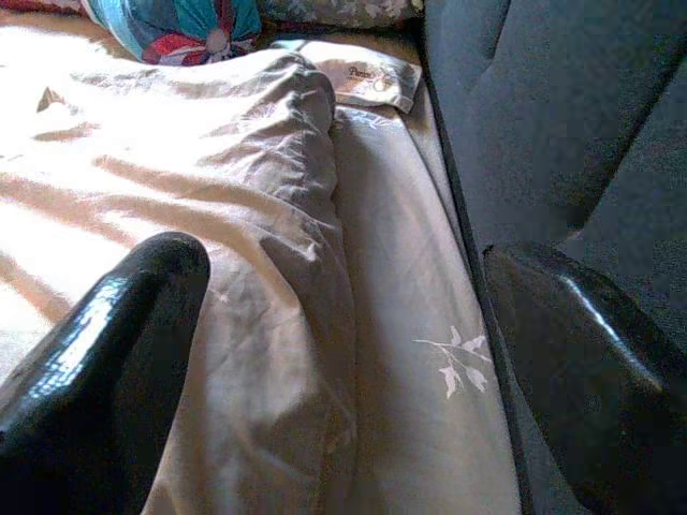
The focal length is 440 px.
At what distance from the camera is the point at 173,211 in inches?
13.74

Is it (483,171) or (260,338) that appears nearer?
(260,338)

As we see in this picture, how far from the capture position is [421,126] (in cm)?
67.9

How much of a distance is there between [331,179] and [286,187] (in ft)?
0.350

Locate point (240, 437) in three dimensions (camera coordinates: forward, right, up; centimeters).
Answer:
(23.4, -5.6, -10.2)

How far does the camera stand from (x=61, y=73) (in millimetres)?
575

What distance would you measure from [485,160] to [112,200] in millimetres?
355

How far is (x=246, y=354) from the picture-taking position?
26.8cm

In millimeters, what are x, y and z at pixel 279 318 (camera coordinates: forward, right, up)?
(295, -43, -46)

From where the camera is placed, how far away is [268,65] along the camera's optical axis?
1.771ft

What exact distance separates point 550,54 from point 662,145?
14.2cm

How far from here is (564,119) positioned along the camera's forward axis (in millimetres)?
280

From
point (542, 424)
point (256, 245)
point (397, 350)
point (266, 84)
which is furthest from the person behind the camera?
point (266, 84)

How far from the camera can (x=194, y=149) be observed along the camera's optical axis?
43.0cm

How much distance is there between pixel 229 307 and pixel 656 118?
25.7cm

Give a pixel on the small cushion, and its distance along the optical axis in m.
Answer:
[360, 73], 0.706 m

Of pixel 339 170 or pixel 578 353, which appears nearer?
pixel 578 353

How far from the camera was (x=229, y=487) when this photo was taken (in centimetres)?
21.8
